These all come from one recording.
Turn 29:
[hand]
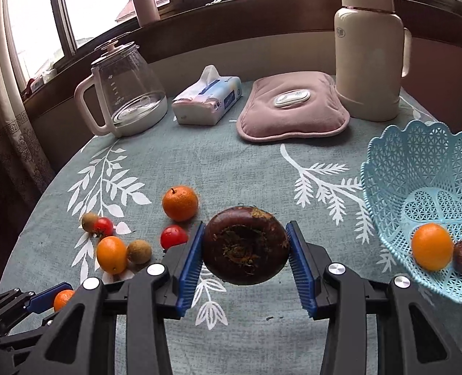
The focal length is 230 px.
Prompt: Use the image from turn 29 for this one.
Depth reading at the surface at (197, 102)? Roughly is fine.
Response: About 0.37 m

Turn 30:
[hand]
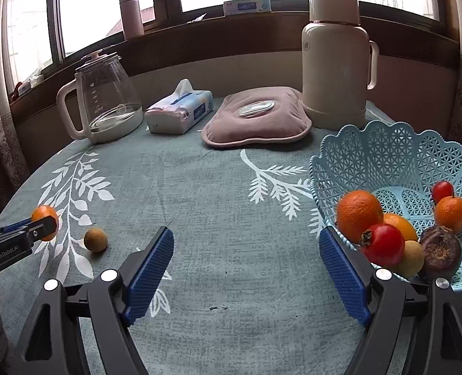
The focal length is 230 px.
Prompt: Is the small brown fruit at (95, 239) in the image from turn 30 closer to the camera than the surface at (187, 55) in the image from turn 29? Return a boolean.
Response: True

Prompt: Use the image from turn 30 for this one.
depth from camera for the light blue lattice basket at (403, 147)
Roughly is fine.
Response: About 0.21 m

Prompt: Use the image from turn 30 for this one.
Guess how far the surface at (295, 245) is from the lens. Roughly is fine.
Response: About 0.18 m

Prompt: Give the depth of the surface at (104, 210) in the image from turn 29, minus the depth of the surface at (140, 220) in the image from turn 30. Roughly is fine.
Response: 0.06 m

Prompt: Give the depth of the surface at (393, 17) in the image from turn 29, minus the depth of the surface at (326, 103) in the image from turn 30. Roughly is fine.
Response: -0.14 m

